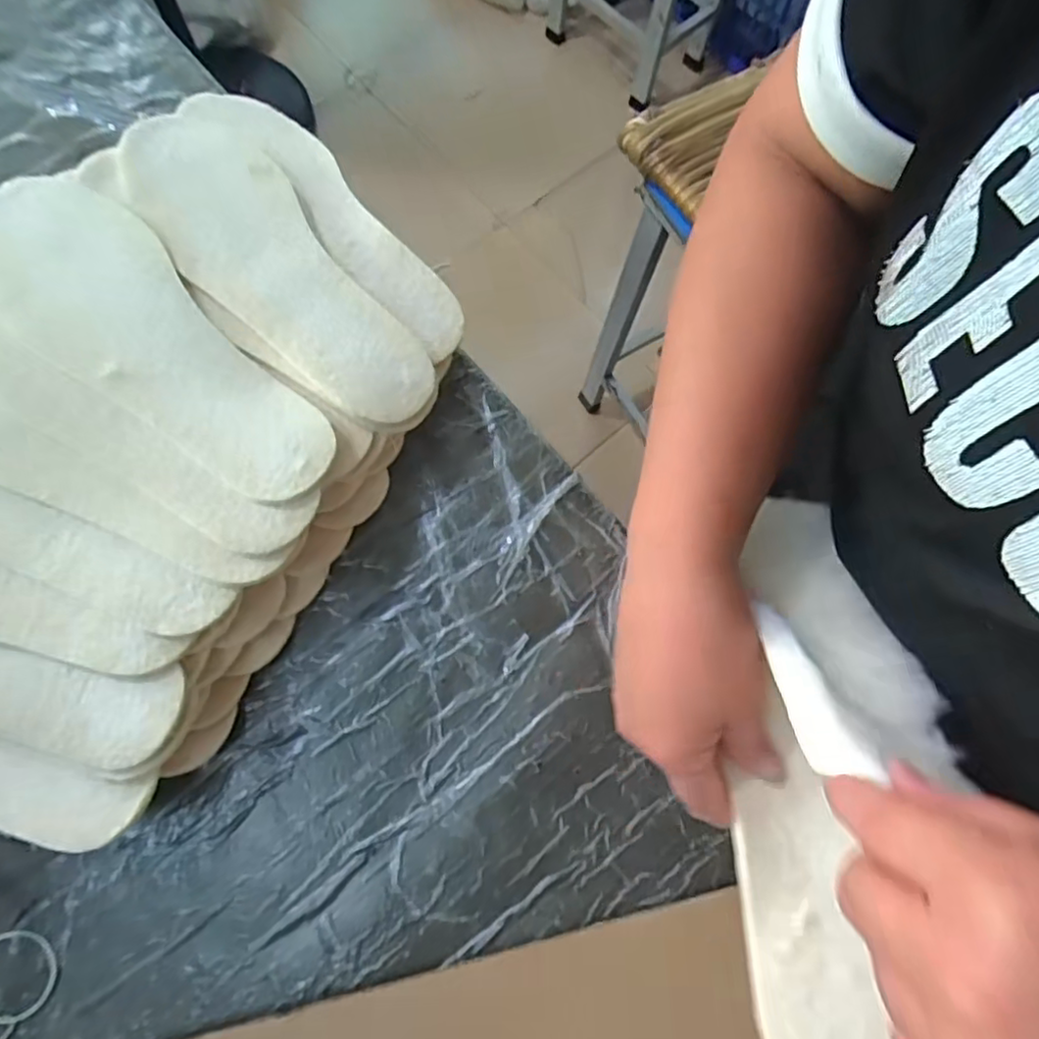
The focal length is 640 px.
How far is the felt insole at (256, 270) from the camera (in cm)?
37.8
